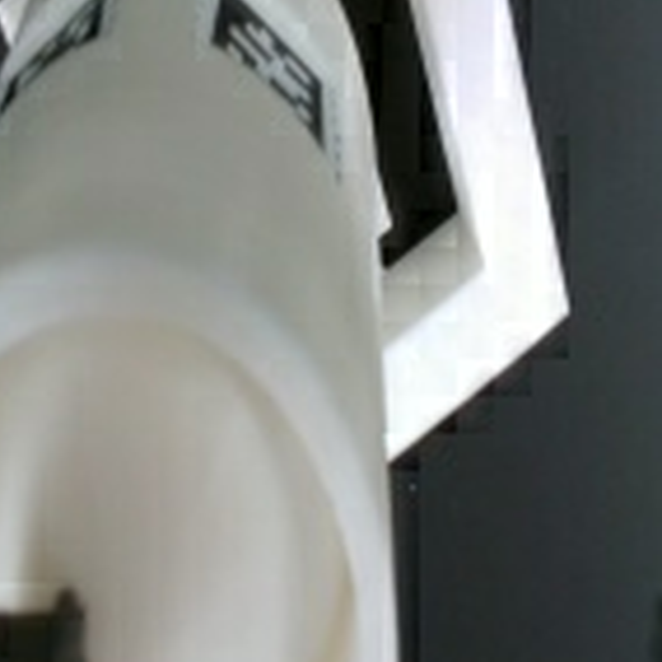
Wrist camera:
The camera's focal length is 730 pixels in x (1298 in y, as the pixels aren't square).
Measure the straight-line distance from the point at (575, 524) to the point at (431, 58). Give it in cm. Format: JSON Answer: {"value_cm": 12.1}
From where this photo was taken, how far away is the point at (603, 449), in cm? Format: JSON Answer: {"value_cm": 26.6}
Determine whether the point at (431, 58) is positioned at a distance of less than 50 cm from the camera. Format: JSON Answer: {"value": true}
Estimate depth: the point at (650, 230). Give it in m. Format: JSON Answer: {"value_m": 0.249}
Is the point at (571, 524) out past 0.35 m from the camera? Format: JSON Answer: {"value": false}
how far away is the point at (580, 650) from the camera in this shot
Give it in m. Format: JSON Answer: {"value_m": 0.284}
